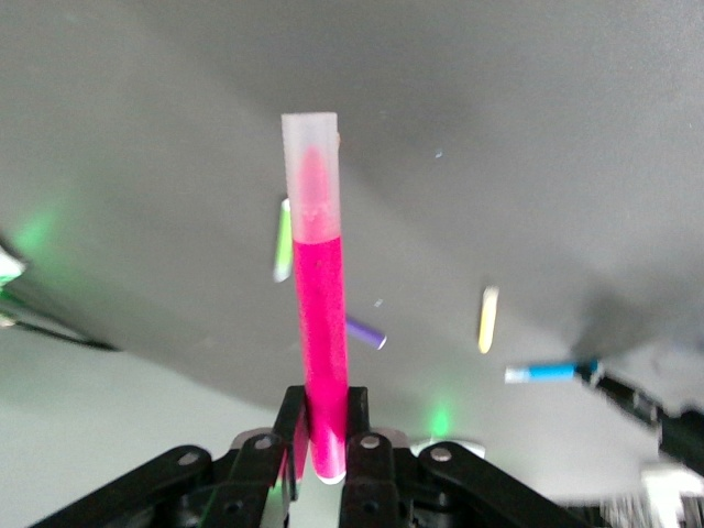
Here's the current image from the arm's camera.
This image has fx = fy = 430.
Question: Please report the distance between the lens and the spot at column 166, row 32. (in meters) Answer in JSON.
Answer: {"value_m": 0.293}

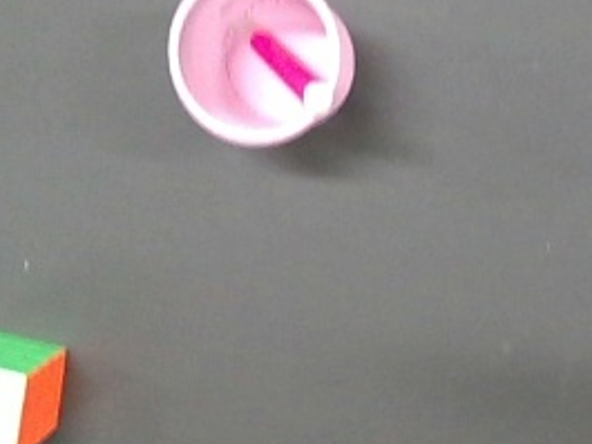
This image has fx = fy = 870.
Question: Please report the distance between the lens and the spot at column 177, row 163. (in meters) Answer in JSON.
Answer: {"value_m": 0.572}

